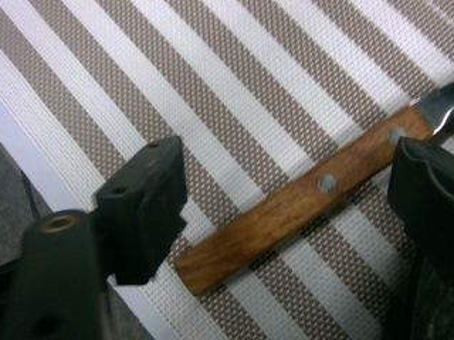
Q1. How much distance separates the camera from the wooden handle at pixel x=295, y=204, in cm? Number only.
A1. 10

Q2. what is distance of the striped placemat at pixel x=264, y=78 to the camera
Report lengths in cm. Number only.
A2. 13

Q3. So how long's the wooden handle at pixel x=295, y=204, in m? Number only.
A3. 0.10

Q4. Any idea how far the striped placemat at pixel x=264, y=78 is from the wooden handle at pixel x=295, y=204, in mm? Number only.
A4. 56

